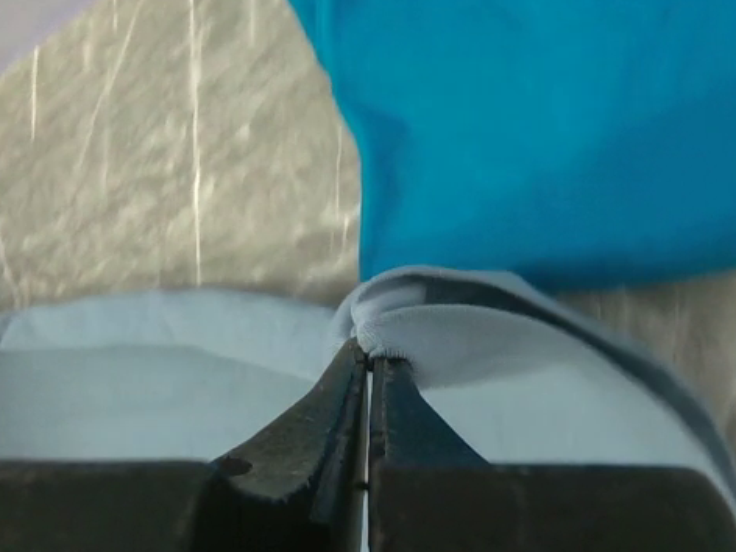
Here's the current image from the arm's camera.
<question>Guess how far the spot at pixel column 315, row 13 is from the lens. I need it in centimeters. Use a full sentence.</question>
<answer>The spot at pixel column 315, row 13 is at a depth of 28.9 cm.</answer>
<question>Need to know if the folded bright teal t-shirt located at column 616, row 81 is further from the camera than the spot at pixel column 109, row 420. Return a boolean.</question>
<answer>False</answer>
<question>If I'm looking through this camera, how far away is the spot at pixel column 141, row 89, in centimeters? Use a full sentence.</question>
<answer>From where the picture was taken, the spot at pixel column 141, row 89 is about 37.8 cm away.</answer>
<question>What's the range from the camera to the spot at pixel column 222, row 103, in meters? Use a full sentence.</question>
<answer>Seen from the camera, the spot at pixel column 222, row 103 lies at a depth of 0.347 m.</answer>
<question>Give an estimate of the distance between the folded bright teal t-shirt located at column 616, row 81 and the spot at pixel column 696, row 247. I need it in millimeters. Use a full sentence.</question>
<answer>As the crow flies, the folded bright teal t-shirt located at column 616, row 81 to the spot at pixel column 696, row 247 is 65 mm.</answer>
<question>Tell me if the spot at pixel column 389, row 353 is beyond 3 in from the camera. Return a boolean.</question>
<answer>True</answer>
